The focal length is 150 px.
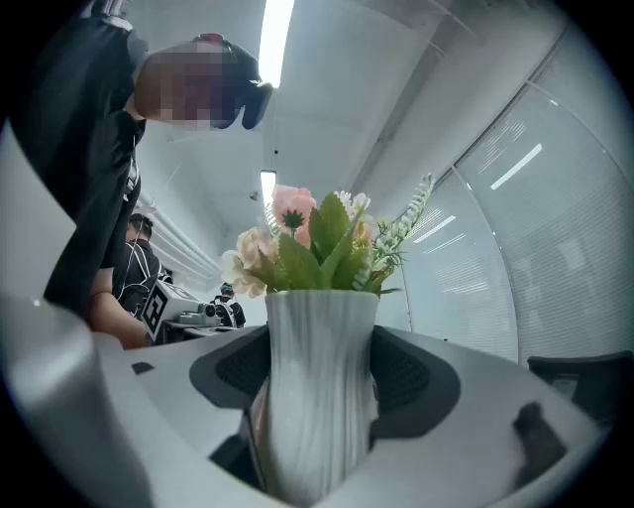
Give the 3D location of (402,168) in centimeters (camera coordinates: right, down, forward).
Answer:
(121.0, -121.3, 181.2)

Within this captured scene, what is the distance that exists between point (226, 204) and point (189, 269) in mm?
1614

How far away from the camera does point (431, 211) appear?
139.5 cm

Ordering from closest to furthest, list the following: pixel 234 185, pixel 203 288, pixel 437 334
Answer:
1. pixel 437 334
2. pixel 234 185
3. pixel 203 288

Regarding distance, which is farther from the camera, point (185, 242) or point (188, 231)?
point (188, 231)

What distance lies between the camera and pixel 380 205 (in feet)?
7.75

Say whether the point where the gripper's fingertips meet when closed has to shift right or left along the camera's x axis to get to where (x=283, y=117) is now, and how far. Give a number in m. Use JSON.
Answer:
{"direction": "left", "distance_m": 0.464}

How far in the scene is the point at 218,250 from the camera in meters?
3.63

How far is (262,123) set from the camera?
1.64 meters

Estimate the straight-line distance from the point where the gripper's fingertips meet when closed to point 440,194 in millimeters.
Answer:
1857

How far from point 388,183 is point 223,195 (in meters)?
3.23

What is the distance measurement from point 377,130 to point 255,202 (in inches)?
106.54

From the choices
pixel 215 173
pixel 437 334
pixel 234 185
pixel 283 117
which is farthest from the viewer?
pixel 234 185

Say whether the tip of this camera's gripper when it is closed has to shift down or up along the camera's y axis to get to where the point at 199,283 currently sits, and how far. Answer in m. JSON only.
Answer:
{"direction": "down", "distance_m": 0.650}

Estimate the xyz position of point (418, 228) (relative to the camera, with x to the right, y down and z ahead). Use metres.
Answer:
(1.201, -0.289, 1.587)

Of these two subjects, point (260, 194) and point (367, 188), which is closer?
point (260, 194)

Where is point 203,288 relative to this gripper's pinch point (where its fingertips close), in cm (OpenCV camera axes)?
(-277.5, 80.6, 296.3)

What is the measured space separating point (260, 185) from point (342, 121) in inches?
72.01

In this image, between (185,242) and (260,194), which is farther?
(260,194)

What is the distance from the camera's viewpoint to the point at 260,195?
94.66 inches

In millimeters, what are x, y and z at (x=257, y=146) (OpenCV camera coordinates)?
(-953, -1660, 1952)

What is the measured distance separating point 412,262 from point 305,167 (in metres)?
2.27

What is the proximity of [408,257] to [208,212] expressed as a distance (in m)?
3.98

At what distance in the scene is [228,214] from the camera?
3342mm

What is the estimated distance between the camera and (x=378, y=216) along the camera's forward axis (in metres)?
2.42

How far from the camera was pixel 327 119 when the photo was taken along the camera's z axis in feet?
5.51

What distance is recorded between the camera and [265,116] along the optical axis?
5.099 ft
